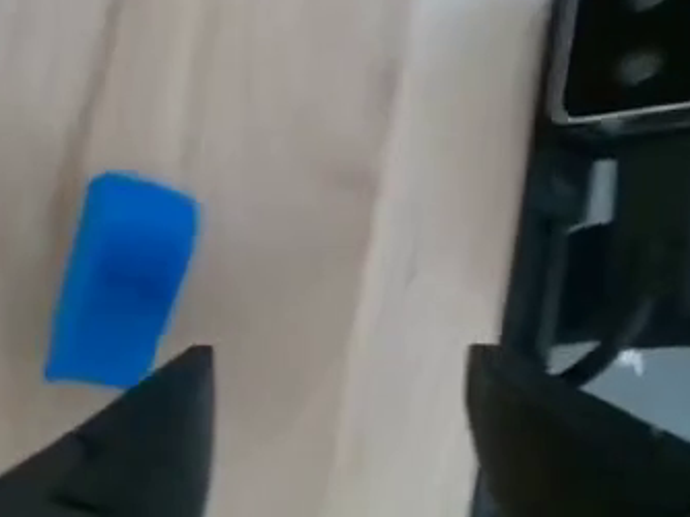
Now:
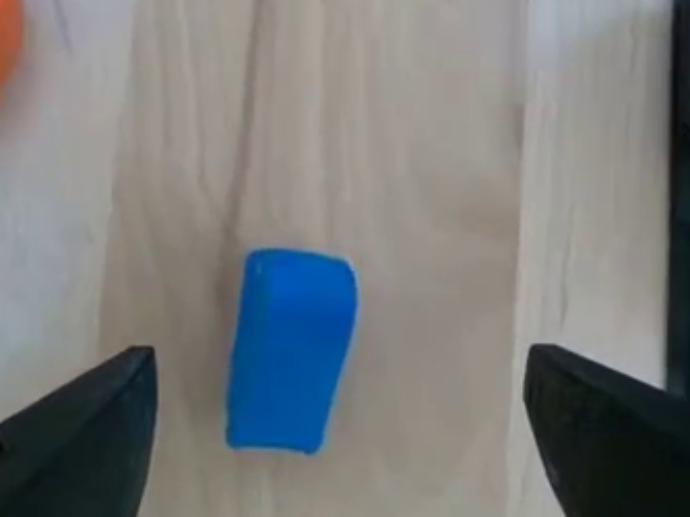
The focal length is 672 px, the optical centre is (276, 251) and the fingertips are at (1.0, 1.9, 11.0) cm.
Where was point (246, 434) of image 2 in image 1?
[66, 368]
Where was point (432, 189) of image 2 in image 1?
[296, 139]
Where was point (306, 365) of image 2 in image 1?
[138, 296]
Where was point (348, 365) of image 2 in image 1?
[182, 297]
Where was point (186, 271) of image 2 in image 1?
[22, 185]
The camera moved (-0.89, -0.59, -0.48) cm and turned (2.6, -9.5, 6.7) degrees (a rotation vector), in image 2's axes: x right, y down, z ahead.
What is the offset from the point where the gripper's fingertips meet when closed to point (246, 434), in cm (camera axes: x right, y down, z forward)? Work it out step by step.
Match in image 1: (66, 368)
Lens distortion: small
Corrected for the turn = (66, 368) rotated by (-2.6, 9.5, -6.7) degrees = (198, 412)
Disparity in x = 198 − 246 = -48 px
Pixels from centre = 198 − 276 = -78 px
Depth = (focal length × move right − pixels from centre × move ahead) ÷ disparity = (672 × (-0.89) − (-78) × (-0.48)) ÷ (-48) = (-598.08 − 37.44) ÷ (-48) = -635.52 ÷ (-48) = 13.2 cm
Right of the camera = (x − centre x) × depth ÷ focal length = (246 − 276) × 13.2 ÷ 672 = -0.6 cm
Down from the camera = (y − centre y) × depth ÷ focal length = (434 − 251) × 13.2 ÷ 672 = 3.6 cm
Offset = (right, down, depth) − fingertips = (-0.6, 3.6, 13.2) − (1.0, 1.9, 11.0) = (-1.6, 1.7, 2.2) cm
Between the fingers? no
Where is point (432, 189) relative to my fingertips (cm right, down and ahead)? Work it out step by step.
Match in image 1: (296, 139)
Lens distortion: small
Corrected for the turn = (296, 139) rotated by (-2.6, 9.5, -6.7) degrees = (397, 160)
Disparity in x = 397 − 432 = -35 px
Pixels from centre = 397 − 276 = 121 px
Depth = (focal length × move right − pixels from centre × move ahead) ÷ disparity = (672 × (-0.89) − 121 × (-0.48)) ÷ (-35) = (-598.08 − (-58.08)) ÷ (-35) = -540 ÷ (-35) = 15.4 cm
Right of the camera = (x − centre x) × depth ÷ focal length = (432 − 276) × 15.4 ÷ 672 = 3.6 cm
Down from the camera = (y − centre y) × depth ÷ focal length = (189 − 251) × 15.4 ÷ 672 = -1.4 cm
Offset = (right, down, depth) − fingertips = (3.6, -1.4, 15.4) − (1.0, 1.9, 11.0) = (2.6, -3.3, 4.4) cm
Between the fingers? no
